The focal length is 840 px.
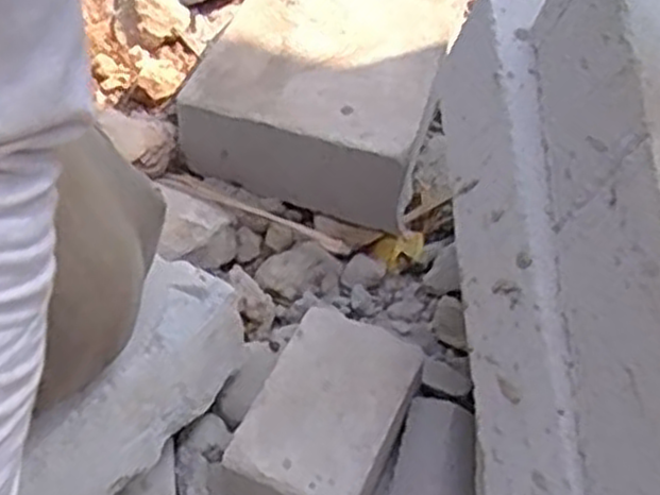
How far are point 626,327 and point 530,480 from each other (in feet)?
0.265

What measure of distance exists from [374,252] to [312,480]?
0.209 m

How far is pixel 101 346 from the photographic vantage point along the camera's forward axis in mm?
382

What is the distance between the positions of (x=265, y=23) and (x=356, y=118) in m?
0.131

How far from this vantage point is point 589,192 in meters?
0.351

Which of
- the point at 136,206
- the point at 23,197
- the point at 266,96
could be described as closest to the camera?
the point at 23,197

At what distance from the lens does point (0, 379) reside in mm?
270

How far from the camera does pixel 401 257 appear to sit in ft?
1.957

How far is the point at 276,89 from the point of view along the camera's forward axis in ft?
1.881

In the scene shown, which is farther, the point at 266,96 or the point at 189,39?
the point at 189,39

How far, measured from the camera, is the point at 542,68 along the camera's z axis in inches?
16.47

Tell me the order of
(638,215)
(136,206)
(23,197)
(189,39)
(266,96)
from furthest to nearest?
(189,39), (266,96), (136,206), (638,215), (23,197)

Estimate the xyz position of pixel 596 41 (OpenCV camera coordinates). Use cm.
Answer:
(11.5, -8.9, 36.8)

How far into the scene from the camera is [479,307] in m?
0.415

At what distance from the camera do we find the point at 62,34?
248mm

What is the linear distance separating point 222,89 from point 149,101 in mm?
115

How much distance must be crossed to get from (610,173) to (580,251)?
3.5cm

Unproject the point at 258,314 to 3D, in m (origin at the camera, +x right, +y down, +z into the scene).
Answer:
(-0.049, 0.045, 0.563)

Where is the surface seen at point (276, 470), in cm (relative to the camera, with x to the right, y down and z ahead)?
(-2.9, 11.7, 44.3)

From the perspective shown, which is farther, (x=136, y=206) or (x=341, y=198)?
(x=341, y=198)

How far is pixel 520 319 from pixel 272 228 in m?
0.263

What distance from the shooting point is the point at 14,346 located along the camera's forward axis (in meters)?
0.274
